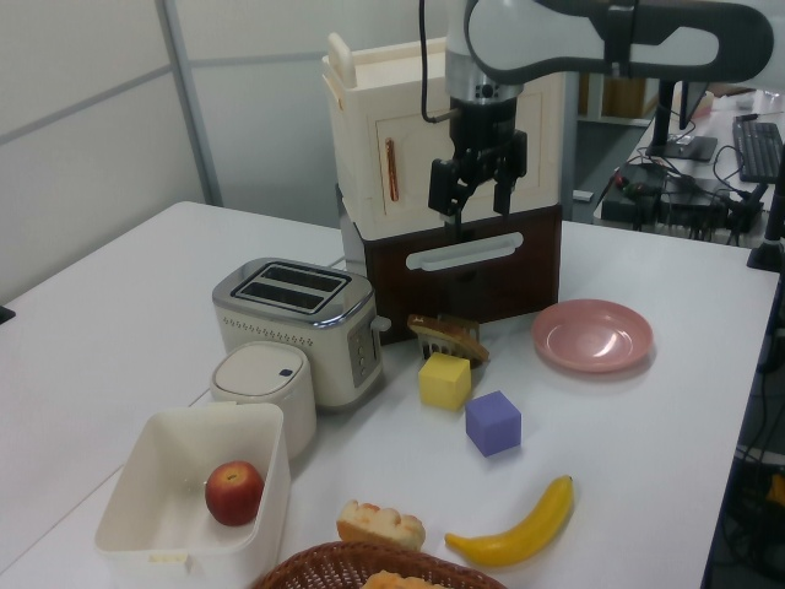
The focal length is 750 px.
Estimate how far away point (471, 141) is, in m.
0.838
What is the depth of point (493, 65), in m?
0.673
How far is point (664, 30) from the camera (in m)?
0.591
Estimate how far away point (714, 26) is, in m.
0.575
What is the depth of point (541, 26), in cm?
63.4
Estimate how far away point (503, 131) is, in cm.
83.5
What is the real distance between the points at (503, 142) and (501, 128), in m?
0.019
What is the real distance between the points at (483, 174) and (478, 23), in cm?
23.5
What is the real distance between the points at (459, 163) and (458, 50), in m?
0.126
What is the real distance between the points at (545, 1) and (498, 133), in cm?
21.4
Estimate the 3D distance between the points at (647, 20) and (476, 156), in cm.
29.1
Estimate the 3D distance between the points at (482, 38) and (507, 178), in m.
0.269
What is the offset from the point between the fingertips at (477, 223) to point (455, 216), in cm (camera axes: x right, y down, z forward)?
-3.2, -0.4, -5.0
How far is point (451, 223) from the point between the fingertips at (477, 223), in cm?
6.1
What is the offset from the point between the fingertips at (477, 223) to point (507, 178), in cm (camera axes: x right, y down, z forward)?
3.3, -5.3, -2.4
